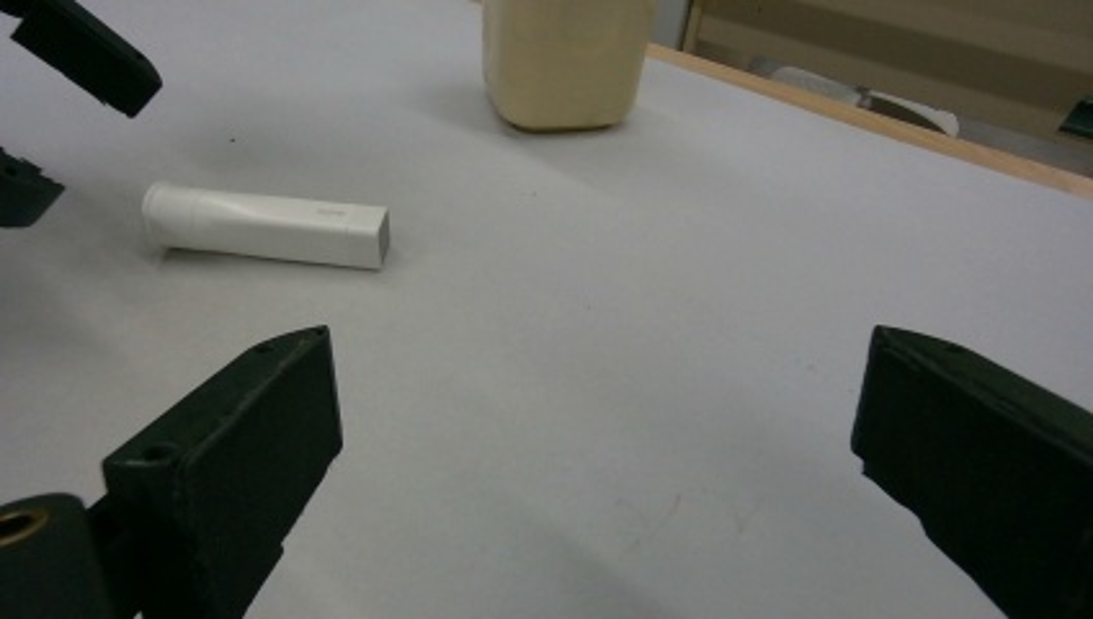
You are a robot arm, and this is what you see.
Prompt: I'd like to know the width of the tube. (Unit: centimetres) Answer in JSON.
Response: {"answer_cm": 2.3}

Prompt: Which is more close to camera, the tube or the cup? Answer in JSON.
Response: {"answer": "tube"}

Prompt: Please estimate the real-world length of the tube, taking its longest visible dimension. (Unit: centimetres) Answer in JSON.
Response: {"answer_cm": 8.9}

